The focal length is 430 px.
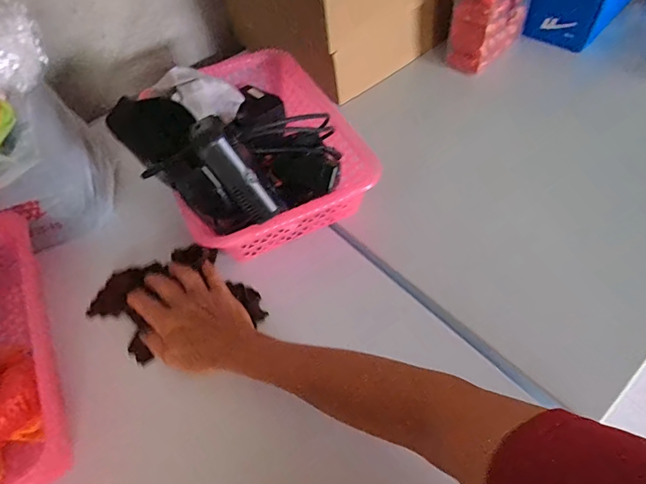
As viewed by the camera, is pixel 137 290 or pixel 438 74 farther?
pixel 438 74

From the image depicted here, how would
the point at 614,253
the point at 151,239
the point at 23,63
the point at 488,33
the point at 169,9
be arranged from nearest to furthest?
the point at 23,63 < the point at 151,239 < the point at 488,33 < the point at 169,9 < the point at 614,253

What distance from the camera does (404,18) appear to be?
0.710 metres

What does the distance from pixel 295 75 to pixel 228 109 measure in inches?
4.52

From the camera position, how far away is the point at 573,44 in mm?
716

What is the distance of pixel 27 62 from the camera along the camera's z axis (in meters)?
0.425

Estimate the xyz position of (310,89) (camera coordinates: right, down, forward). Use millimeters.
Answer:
(-15, -200, 602)

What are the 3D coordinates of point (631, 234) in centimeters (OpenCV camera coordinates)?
(78.5, -1.5, 105.3)

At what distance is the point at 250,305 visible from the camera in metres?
0.464

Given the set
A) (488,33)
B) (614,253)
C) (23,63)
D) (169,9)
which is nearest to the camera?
(23,63)

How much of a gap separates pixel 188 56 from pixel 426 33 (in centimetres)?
39.6

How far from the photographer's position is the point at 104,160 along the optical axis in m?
0.578

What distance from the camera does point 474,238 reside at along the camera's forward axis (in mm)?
907

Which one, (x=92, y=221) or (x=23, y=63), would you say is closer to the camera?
(x=23, y=63)

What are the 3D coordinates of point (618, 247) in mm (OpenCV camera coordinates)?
(782, 21, 1092)

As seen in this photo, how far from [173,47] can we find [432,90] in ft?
1.407

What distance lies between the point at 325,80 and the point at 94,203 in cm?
36.2

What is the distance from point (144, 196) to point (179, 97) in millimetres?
134

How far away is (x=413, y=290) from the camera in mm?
470

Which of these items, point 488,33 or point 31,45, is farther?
point 488,33

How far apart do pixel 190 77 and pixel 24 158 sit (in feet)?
0.622

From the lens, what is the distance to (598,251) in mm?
1122

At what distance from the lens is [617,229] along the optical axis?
1074mm
